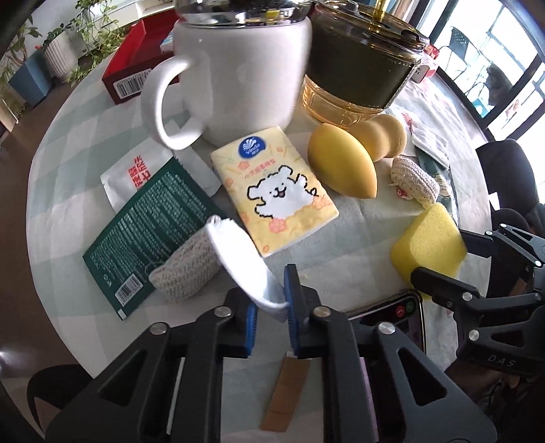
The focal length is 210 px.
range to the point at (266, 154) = 13 centimeters
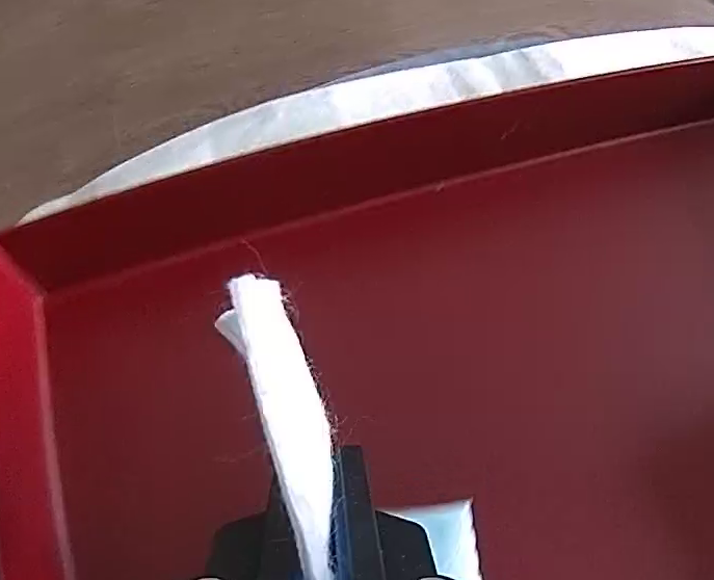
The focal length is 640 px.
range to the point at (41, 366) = 20 centimeters
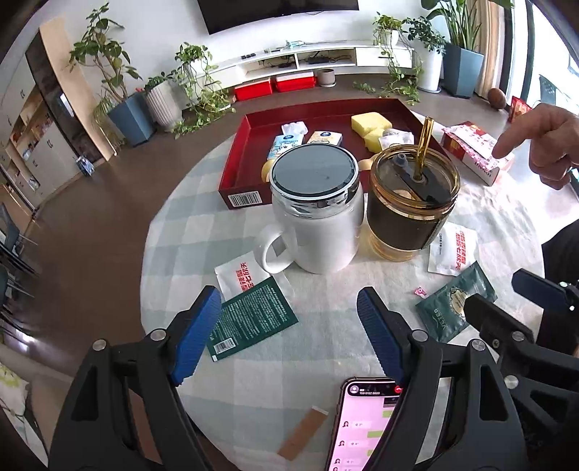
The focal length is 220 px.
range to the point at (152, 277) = 29 centimeters
